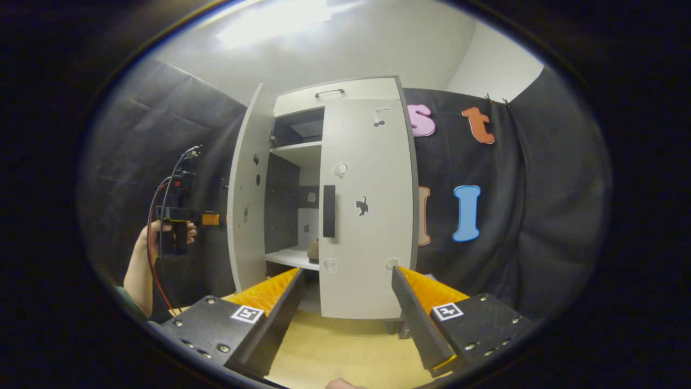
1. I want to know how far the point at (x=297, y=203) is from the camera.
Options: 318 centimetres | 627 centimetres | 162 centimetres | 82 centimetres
82 centimetres
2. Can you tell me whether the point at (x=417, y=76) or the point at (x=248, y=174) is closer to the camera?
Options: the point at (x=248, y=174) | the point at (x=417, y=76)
the point at (x=248, y=174)
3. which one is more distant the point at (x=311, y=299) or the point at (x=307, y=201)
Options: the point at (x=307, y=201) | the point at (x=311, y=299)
the point at (x=307, y=201)
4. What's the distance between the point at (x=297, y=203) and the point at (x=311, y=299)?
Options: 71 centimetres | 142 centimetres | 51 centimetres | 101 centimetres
51 centimetres
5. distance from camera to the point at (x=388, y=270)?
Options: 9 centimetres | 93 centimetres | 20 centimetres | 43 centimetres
43 centimetres
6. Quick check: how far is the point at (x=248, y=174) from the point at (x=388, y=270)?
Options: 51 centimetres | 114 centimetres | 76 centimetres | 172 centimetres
51 centimetres
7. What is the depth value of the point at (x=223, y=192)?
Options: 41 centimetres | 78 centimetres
78 centimetres
